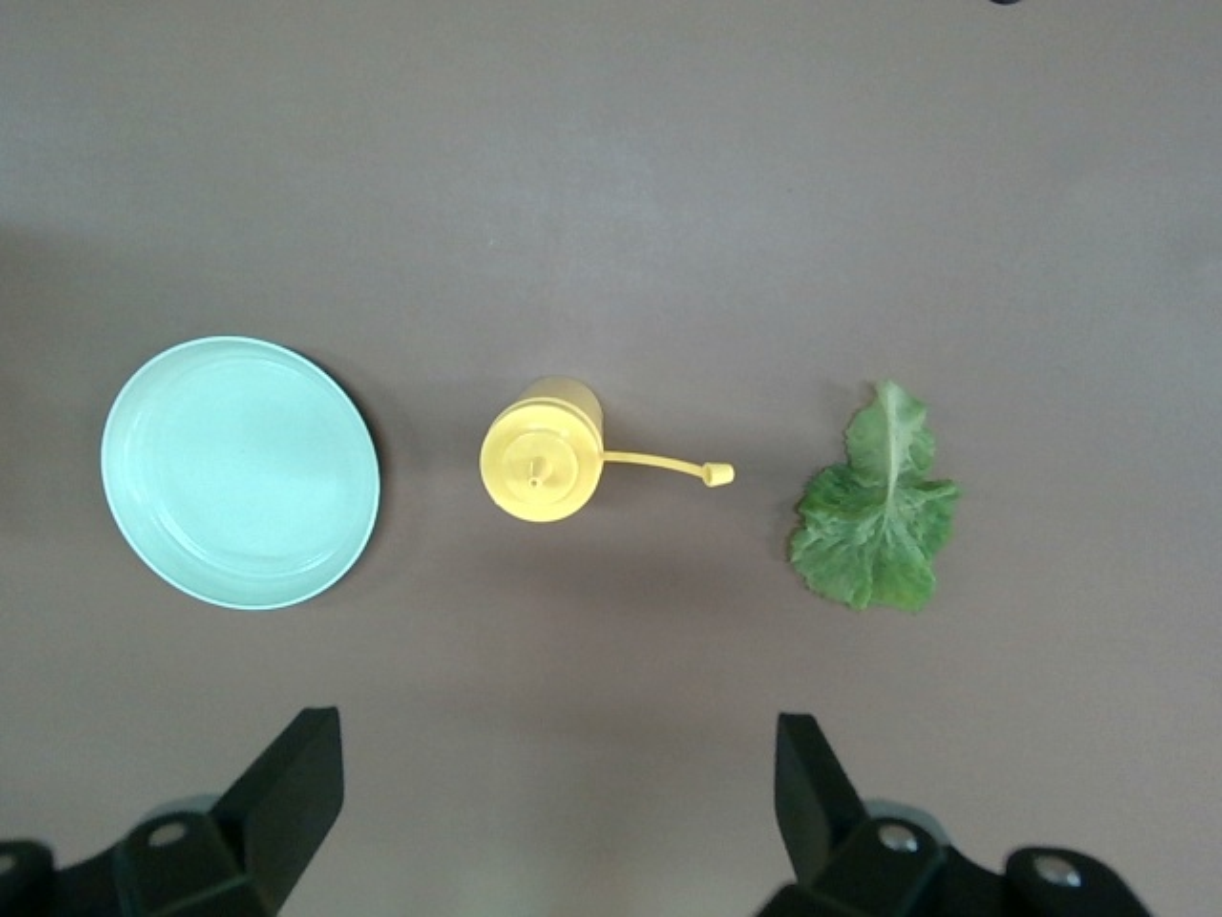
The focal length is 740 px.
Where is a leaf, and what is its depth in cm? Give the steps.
Pixel: (875, 520)
Opposite edges: (850, 605), (909, 395)
Span in pixels = sqrt((909 - 850)^2 + (605 - 395)^2) = 218 px
Physical span: about 16.0 cm
Depth = focal length * physical span / span in pixels = 740 * 16.0 / 218 = 54.3 cm
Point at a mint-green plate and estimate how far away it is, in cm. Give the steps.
Pixel: (239, 459)
Opposite edges: (138, 371), (341, 573)
Span in pixels = sqrt((341 - 138)^2 + (573 - 371)^2) = 286 px
Physical span: about 19.8 cm
Depth = focal length * physical span / span in pixels = 740 * 19.8 / 286 = 51.2 cm
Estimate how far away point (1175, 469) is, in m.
0.538
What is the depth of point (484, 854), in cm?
60.8
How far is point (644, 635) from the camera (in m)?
0.568
